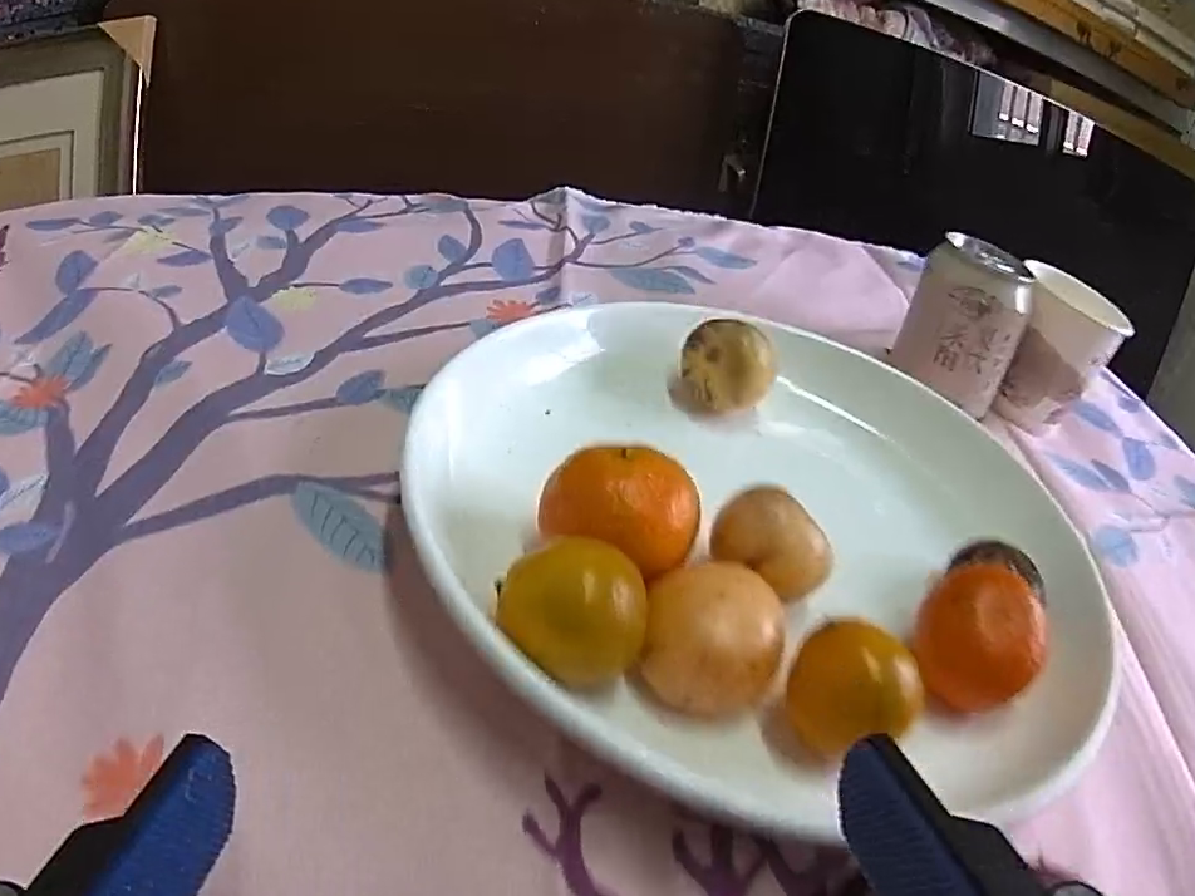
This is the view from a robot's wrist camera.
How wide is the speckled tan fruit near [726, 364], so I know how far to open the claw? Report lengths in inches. It's about 1.6 in across.
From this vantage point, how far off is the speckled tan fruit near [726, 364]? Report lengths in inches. 12.1 in, roughly.
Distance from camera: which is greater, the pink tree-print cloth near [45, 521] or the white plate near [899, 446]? The white plate is the more distant one.
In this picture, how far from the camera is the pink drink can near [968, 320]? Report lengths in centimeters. Roughly 33.8 cm.
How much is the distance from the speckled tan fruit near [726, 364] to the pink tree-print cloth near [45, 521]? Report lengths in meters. They're about 0.269 m apart.
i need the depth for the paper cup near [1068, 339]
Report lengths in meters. It's roughly 0.334 m from the lens.
